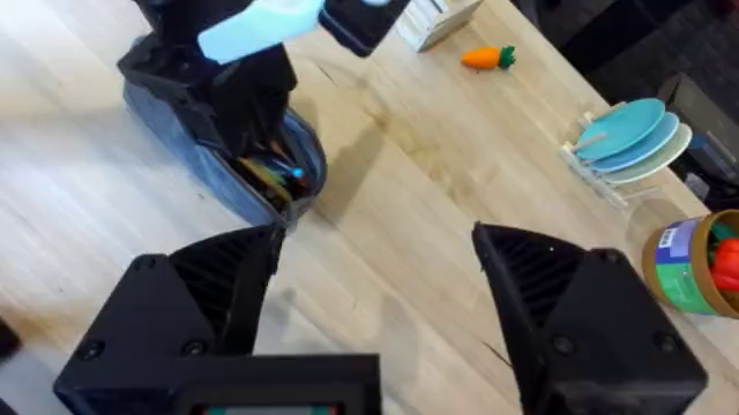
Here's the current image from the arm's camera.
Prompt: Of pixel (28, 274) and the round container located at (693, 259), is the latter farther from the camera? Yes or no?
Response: Yes

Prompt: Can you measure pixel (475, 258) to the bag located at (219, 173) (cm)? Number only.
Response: 31.7

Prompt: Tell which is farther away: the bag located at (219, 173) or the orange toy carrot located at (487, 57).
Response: orange toy carrot

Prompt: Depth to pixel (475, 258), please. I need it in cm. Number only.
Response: 52.9

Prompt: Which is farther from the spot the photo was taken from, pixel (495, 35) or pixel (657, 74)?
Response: pixel (657, 74)

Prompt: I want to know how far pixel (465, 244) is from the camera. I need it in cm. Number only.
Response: 52.9

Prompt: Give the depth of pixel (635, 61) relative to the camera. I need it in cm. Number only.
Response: 199.7

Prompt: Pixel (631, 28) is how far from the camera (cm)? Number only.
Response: 135.3

